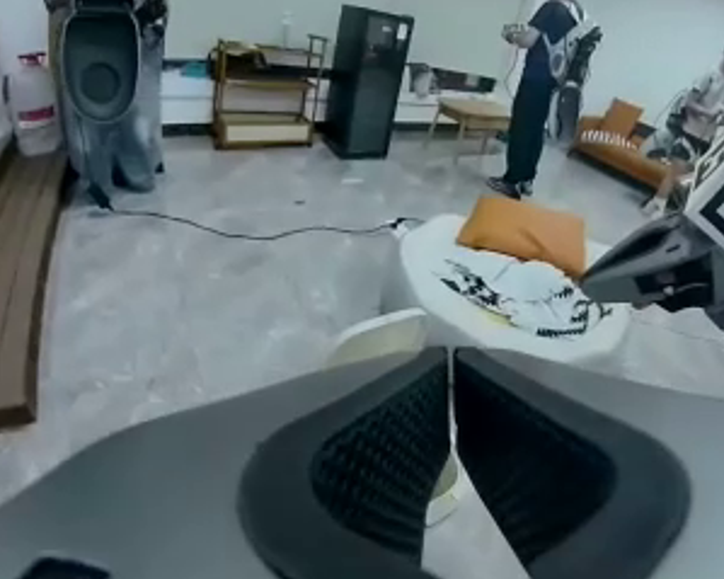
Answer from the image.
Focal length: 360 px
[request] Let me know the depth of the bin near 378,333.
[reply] Somewhere near 0.576 meters.
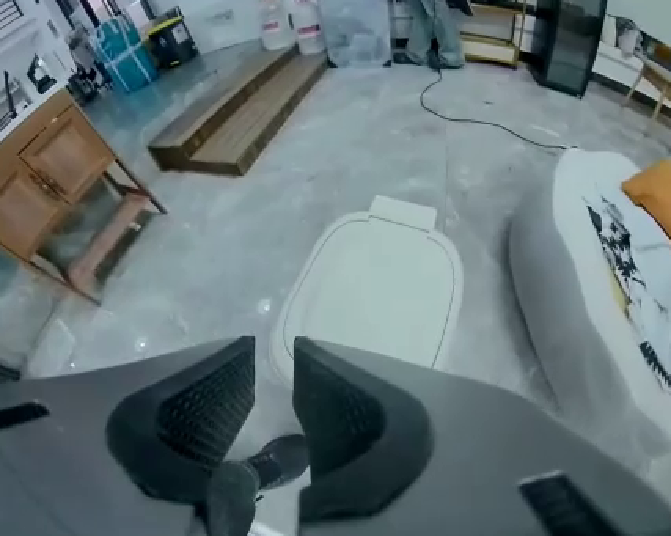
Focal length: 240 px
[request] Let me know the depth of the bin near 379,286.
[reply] Somewhere near 0.322 meters.
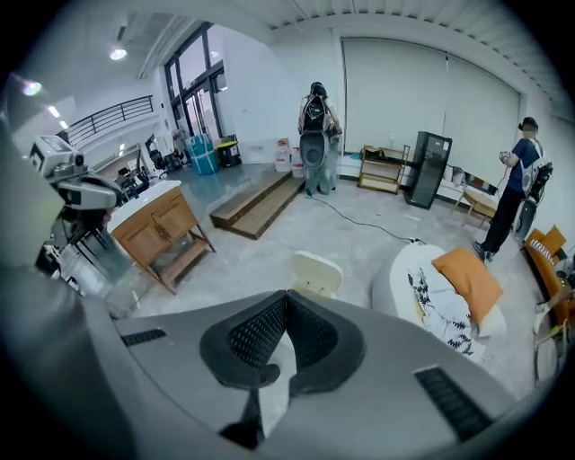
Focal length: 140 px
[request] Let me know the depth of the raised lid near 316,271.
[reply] Somewhere near 0.420 meters.
